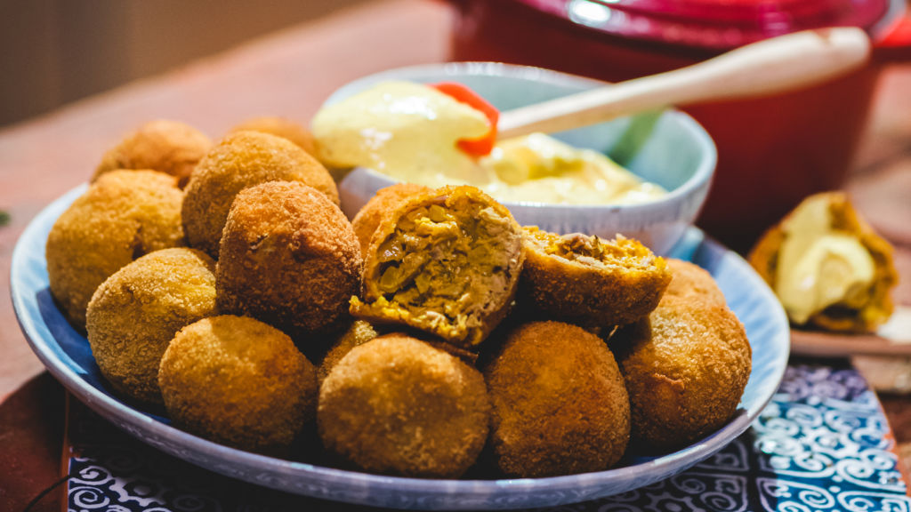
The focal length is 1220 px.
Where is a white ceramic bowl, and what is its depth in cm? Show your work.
Pixel: (653, 160)
Endpoints: (334, 95), (708, 190)
Apparent span = sqrt((708 - 334)^2 + (190 - 95)^2) = 386 px
Real span: about 15.5 cm
Distance from the camera = focal length * real span / apparent span = 1220 * 15.5 / 386 = 49.0 cm
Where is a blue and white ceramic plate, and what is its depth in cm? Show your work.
Pixel: (388, 487)
Endpoints: (38, 356), (754, 411)
Apparent span = sqrt((754 - 38)^2 + (411 - 356)^2) = 718 px
Real span: about 19.7 cm
Distance from the camera = focal length * real span / apparent span = 1220 * 19.7 / 718 = 33.5 cm
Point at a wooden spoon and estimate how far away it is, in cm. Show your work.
Pixel: (705, 82)
Endpoints: (499, 129), (868, 44)
Apparent span = sqrt((868 - 499)^2 + (129 - 44)^2) = 379 px
Real span: about 15.2 cm
Distance from the camera = focal length * real span / apparent span = 1220 * 15.2 / 379 = 48.9 cm
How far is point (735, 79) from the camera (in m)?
0.489
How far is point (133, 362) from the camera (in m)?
0.352
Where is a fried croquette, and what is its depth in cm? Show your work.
Pixel: (444, 266)
Endpoints: (352, 314), (519, 226)
Apparent span = sqrt((519 - 352)^2 + (314 - 226)^2) = 189 px
Real span: about 5.4 cm
Distance from the camera = focal length * real span / apparent span = 1220 * 5.4 / 189 = 34.9 cm
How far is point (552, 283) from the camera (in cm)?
35.1
